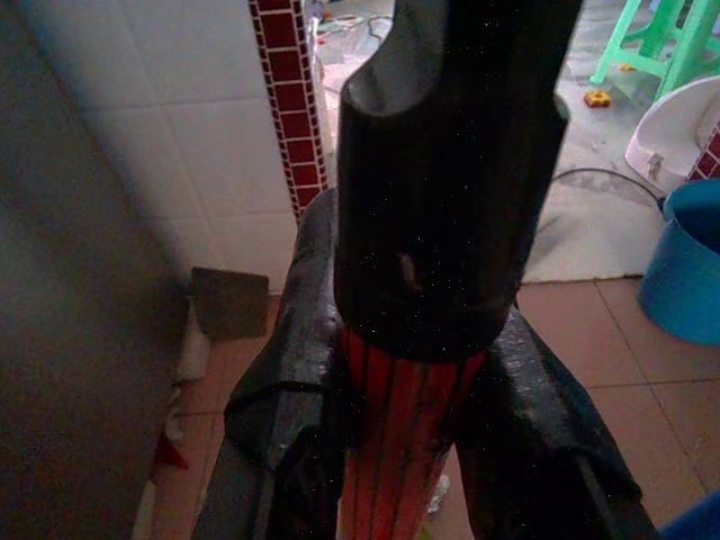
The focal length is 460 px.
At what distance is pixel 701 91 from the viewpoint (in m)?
1.215

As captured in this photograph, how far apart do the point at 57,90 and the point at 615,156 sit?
4.471 ft

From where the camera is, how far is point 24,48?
1.910 feet

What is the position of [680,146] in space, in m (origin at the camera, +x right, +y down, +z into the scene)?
(0.846, -0.320, 1.227)

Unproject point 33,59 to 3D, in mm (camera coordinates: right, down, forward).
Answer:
(-427, -267, 594)

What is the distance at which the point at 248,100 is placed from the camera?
726 mm

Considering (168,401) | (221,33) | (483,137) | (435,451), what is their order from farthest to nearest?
(168,401), (221,33), (435,451), (483,137)

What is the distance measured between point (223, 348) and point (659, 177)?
1.177m

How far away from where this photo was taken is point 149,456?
2.450 feet

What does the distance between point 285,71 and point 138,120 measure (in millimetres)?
265

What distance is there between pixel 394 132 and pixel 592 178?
4.609ft

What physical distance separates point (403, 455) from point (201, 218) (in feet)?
2.931

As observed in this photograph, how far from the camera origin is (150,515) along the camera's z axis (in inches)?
29.66

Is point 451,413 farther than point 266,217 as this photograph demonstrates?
No

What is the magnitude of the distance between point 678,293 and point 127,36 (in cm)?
104.1

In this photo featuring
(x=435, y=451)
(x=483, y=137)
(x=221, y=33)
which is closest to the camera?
(x=483, y=137)

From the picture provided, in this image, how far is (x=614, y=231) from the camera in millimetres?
1144

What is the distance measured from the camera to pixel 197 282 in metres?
0.983

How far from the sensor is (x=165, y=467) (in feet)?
2.663

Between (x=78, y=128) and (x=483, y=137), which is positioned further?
(x=78, y=128)

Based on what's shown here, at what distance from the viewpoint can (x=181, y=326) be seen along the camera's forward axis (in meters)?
0.907

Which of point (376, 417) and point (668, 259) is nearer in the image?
point (376, 417)

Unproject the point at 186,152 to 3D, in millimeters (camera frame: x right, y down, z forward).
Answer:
(-307, -197, 794)
